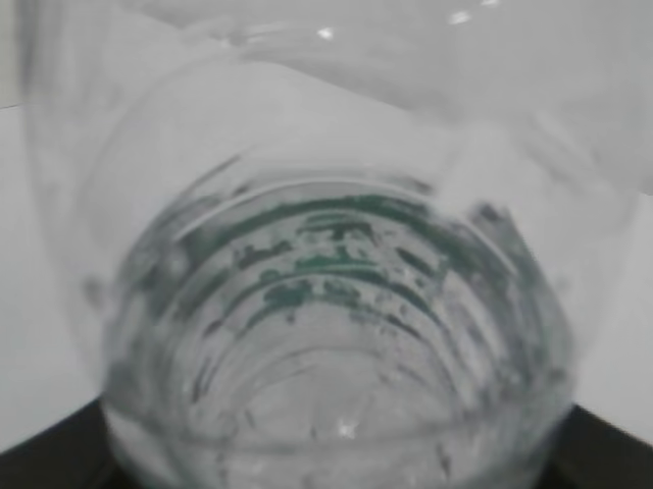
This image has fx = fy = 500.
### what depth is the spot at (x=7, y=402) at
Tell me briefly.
The range from the camera to the spot at (x=7, y=402) is 18.6 centimetres.

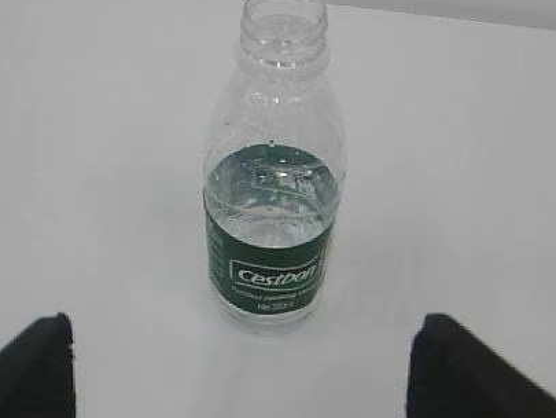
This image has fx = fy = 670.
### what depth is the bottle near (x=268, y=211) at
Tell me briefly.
The range from the camera to the bottle near (x=268, y=211) is 27.0 centimetres.

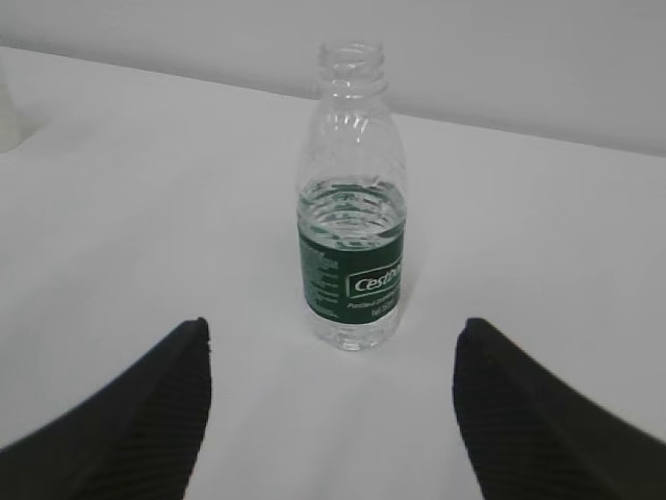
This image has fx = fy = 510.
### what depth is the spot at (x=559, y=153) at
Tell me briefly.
The range from the camera to the spot at (x=559, y=153) is 49.2 centimetres.

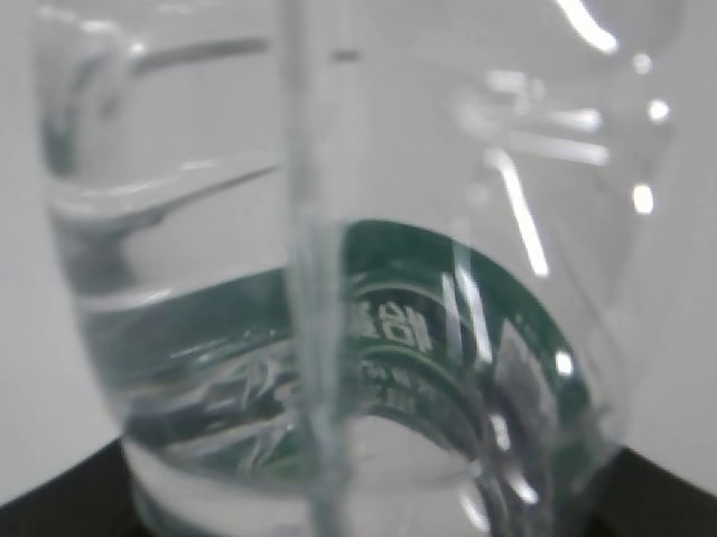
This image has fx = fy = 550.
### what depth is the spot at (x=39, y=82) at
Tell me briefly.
The range from the camera to the spot at (x=39, y=82) is 29.1 centimetres.

